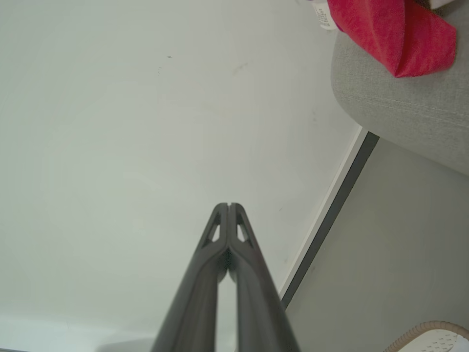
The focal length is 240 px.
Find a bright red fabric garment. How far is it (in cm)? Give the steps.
Location: (406, 37)
Endpoints: (351, 38), (455, 38)
Apparent size = 455 - 351 = 104 px
True size: about 7.1 cm
Distance from the camera = focal length * true size / apparent size = 240 * 7.1 / 104 = 16.4 cm
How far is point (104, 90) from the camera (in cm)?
55.6
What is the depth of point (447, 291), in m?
0.43
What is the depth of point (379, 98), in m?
0.25
